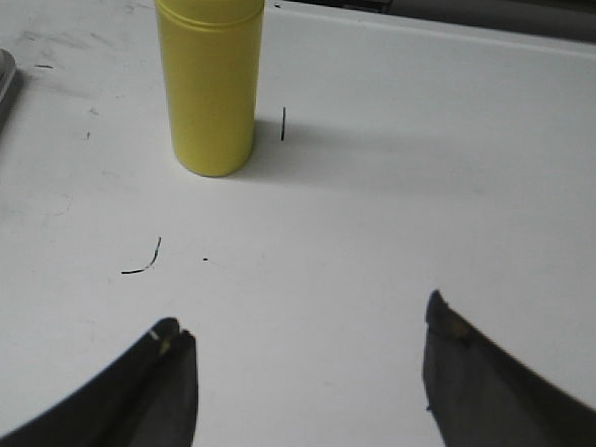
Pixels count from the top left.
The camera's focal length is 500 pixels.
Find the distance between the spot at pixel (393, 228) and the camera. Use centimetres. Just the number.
39.9

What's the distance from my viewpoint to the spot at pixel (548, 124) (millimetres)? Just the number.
484

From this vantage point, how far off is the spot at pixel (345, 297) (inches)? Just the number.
14.3

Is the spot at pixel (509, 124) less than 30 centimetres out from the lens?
no

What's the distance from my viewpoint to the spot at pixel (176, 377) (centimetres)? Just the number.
10.1

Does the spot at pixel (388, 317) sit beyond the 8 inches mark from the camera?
yes

